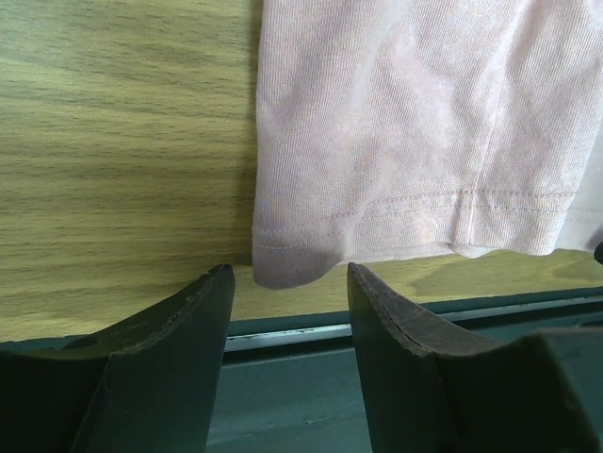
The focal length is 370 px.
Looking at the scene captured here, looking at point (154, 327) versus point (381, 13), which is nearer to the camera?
point (154, 327)

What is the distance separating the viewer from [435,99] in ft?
0.44

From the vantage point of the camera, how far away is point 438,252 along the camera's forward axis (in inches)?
6.97

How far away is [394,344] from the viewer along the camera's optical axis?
0.259 feet

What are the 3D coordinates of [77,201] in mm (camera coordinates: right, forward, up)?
(-71, 115, 10)

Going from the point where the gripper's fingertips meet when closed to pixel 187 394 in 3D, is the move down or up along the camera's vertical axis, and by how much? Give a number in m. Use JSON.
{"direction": "down", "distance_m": 0.026}

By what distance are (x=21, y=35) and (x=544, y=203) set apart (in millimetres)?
175

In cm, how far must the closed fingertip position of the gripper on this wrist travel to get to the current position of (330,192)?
3.6

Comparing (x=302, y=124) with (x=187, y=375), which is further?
(x=302, y=124)

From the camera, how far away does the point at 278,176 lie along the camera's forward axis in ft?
0.43

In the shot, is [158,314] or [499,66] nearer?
[158,314]

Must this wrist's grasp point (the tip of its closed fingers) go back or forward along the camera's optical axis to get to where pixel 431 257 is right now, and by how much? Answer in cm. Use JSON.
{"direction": "forward", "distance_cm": 3.4}

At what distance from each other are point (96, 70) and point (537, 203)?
15.7 cm

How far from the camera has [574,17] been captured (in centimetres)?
12.1

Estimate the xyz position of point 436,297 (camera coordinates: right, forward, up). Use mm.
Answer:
(73, 204, -36)

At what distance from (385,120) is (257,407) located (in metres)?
0.16

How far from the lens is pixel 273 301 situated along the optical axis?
166 mm

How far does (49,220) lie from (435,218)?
145 mm

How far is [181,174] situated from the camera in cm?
12.0

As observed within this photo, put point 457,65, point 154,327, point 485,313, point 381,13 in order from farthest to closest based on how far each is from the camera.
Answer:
point 485,313 → point 457,65 → point 381,13 → point 154,327

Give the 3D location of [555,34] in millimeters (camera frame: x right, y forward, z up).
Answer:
(86, 124, 67)

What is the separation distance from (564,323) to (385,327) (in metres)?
0.26

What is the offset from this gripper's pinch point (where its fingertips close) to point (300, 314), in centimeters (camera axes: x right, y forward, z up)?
(0.4, 2.7, -2.3)

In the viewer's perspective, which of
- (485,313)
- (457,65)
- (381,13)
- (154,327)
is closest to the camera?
(154,327)

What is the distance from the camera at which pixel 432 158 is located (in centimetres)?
14.6

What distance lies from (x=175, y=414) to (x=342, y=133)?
0.10 metres

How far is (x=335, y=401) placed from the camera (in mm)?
224
